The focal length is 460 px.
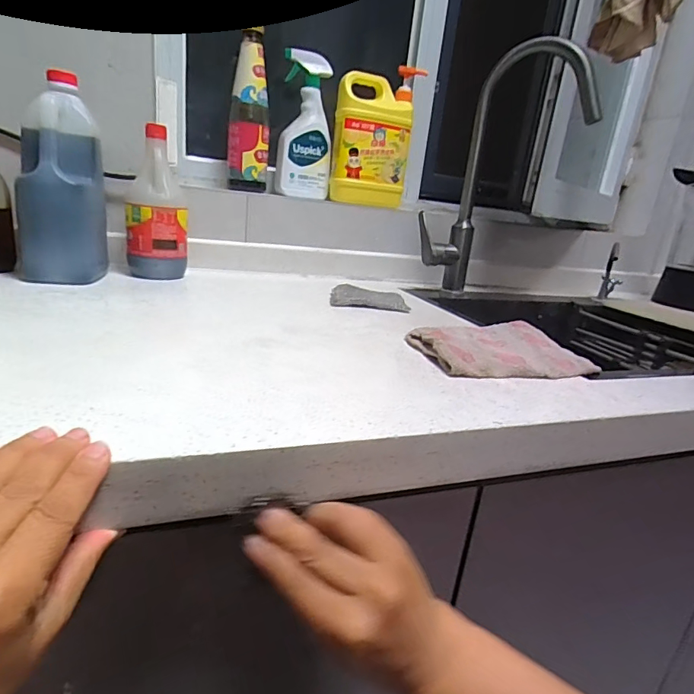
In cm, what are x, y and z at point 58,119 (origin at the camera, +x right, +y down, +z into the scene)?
(-35.9, -28.3, 56.7)

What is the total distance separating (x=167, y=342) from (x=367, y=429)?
23.6 centimetres

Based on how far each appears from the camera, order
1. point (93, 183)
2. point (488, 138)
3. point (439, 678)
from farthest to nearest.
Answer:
1. point (488, 138)
2. point (93, 183)
3. point (439, 678)

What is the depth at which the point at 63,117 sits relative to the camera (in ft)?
1.89

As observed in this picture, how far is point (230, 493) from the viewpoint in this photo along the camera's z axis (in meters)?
0.28

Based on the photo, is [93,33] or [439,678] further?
[93,33]

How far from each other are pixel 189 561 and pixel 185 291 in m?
0.35

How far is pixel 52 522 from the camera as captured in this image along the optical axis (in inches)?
8.15

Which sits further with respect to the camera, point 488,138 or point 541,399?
point 488,138

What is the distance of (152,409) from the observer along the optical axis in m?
0.31

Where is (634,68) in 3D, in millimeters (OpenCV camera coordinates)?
(713, -690, 1132)

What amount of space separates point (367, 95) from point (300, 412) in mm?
772

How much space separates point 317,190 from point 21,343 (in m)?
0.63

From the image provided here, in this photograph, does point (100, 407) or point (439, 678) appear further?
point (100, 407)

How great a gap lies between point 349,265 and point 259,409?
614 mm

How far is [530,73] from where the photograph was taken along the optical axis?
793 millimetres

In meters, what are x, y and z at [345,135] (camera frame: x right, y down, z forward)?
(-0.002, -0.393, 0.847)

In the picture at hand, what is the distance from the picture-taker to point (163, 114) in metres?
0.73

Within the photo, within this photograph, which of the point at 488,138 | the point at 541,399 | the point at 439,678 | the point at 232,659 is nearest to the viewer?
the point at 439,678

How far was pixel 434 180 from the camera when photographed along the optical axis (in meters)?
1.07

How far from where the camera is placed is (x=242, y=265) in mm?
831

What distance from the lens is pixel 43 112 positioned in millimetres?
554

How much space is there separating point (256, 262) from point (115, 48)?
37.7 cm
